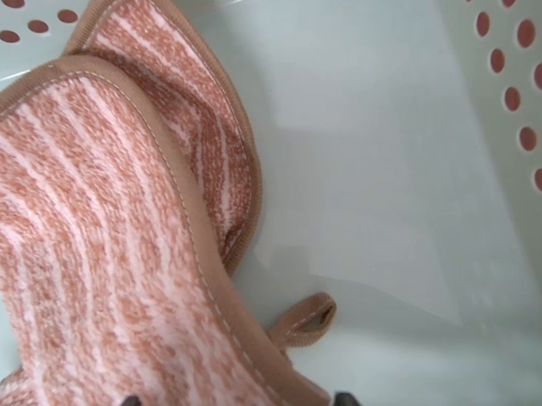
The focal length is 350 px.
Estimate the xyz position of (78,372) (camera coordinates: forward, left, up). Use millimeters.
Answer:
(108, 63, -52)

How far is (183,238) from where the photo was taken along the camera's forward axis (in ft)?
0.322

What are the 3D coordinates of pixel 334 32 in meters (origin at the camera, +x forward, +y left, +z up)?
(0.169, -0.029, 0.074)

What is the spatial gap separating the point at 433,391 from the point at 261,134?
0.403ft

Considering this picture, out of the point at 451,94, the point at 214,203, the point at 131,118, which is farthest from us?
the point at 451,94

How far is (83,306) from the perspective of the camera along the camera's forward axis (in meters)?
0.115

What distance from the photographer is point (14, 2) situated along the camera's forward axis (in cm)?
14.2

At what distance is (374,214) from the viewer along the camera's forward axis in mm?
153

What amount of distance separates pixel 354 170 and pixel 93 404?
0.421ft

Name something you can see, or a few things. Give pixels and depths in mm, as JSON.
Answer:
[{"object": "square dishcloth", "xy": [95, 246], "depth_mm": 118}, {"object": "mint-green basket", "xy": [381, 155], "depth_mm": 156}]

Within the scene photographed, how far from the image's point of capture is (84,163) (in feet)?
0.400

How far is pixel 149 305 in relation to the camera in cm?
10.2

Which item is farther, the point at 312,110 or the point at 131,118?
the point at 312,110

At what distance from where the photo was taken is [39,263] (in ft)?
0.407

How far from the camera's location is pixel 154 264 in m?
0.104

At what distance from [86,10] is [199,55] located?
0.173 ft

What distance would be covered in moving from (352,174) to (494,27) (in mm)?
70

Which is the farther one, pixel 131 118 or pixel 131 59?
pixel 131 59
